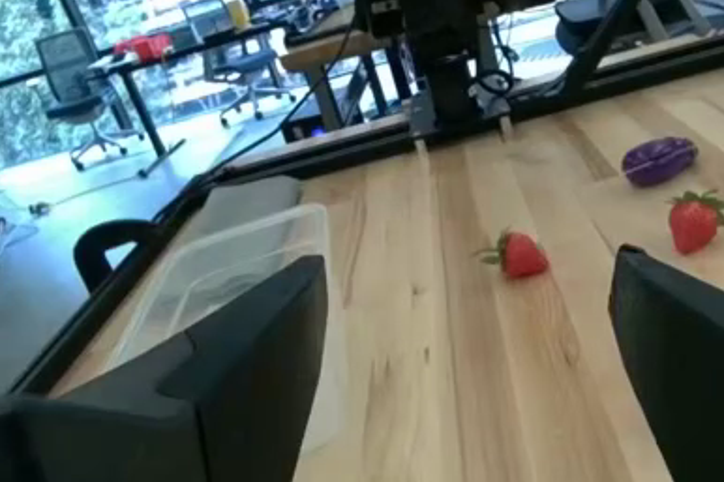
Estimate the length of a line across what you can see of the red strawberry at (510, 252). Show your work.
Actual size ≈ 3.5 cm
Edge pixels: (498, 240), (533, 275)
Size in pixels = sqrt((533 - 498)^2 + (275 - 240)^2) = 49 px
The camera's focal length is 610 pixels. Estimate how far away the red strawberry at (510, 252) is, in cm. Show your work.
Distance from the camera = focal length * actual size / size in pixels = 610 * 3.5 / 49 = 43.6 cm
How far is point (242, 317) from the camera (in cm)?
7.9
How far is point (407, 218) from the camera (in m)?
0.59
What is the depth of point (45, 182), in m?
4.52
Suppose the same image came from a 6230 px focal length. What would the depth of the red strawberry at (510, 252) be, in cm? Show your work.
Distance from the camera = focal length * actual size / size in pixels = 6230 * 3.5 / 49 = 445.0 cm
